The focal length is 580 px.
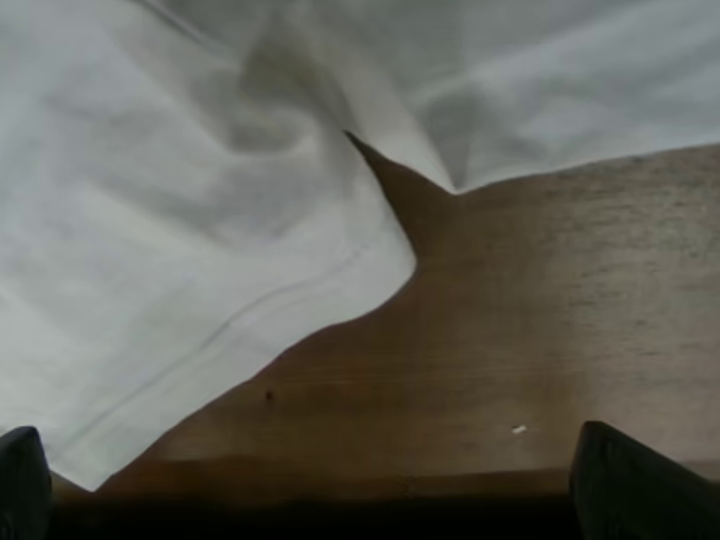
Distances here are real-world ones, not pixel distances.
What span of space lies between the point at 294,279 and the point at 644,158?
93mm

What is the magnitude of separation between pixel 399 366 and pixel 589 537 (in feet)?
0.313

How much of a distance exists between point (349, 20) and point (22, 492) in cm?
10.7

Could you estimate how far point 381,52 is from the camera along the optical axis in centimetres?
12.6

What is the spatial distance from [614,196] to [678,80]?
3.1cm

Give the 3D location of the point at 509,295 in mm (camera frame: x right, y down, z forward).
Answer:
(43, 7, 171)

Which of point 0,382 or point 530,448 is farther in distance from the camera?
point 530,448

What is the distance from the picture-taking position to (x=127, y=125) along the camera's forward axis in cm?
12.7

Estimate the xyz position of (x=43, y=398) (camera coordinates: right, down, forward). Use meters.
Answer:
(-0.105, 0.043, 0.185)

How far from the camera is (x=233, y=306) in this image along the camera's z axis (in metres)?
0.162

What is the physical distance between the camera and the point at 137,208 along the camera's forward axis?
141 millimetres

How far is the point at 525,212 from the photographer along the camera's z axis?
155 mm

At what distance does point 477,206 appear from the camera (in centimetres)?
15.3

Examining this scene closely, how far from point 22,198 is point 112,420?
3.42 inches

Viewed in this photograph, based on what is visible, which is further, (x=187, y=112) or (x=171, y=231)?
(x=171, y=231)

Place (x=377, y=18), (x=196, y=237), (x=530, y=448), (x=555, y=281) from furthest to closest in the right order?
1. (x=530, y=448)
2. (x=555, y=281)
3. (x=196, y=237)
4. (x=377, y=18)

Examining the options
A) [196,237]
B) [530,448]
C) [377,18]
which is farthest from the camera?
[530,448]

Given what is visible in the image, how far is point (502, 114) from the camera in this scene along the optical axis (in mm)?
137

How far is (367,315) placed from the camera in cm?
17.3

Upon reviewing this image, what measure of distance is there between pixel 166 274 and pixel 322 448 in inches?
3.62

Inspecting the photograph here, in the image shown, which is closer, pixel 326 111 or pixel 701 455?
pixel 326 111

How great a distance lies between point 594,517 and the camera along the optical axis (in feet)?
0.305

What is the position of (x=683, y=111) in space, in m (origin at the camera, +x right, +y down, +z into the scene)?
(0.075, -0.037, 0.139)
